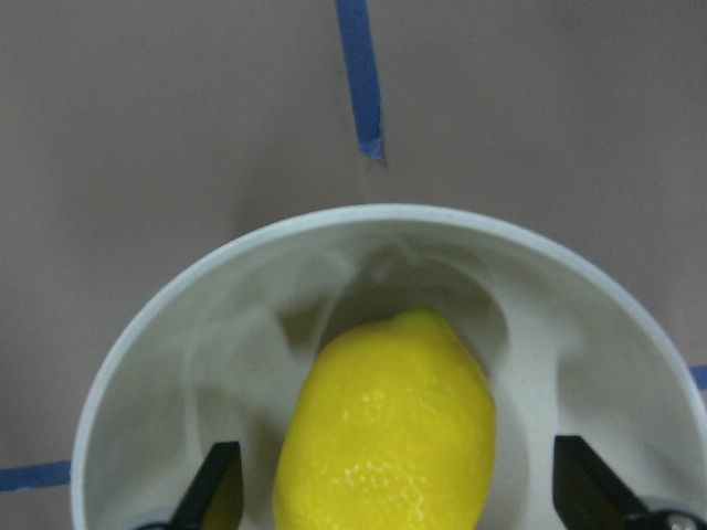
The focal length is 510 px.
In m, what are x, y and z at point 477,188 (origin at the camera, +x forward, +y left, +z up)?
(0.173, -0.041, 0.026)

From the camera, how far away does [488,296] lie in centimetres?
17.4

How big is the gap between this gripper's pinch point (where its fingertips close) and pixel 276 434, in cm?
4.7

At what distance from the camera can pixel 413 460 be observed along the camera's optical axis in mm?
125

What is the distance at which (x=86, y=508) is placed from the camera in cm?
12.2

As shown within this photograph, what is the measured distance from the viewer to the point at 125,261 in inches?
7.26

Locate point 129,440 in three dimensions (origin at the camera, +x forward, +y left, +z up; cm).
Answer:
(13.1, 5.8, -4.5)

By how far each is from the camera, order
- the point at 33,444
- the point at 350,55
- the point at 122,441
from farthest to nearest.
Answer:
the point at 33,444, the point at 350,55, the point at 122,441

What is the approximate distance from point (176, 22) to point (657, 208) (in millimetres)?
171

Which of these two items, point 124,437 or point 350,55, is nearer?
point 124,437

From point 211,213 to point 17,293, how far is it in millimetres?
80

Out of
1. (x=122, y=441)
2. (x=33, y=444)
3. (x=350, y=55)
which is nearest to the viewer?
(x=122, y=441)

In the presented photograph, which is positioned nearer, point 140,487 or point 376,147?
point 140,487

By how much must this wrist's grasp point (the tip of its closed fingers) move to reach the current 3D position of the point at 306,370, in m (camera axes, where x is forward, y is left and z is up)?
(0.026, 0.030, 0.019)

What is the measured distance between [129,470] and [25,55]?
14.1 cm

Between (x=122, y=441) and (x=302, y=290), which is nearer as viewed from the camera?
(x=122, y=441)

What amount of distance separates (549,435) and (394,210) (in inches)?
4.83

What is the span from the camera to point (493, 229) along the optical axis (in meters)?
0.103

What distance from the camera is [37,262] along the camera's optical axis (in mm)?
186

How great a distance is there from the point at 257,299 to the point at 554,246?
93 millimetres

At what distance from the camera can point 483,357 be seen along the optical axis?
0.600 feet

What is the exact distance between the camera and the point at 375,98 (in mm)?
170

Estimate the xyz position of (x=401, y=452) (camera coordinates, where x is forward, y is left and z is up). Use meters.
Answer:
(0.125, -0.011, -0.046)

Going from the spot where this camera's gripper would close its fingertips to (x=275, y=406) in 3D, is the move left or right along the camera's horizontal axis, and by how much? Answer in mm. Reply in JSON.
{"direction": "left", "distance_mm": 40}

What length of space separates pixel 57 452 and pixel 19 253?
0.260ft

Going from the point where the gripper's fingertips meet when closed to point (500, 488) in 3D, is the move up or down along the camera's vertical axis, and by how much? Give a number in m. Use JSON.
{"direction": "down", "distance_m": 0.026}

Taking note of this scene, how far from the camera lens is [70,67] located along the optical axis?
0.566 feet
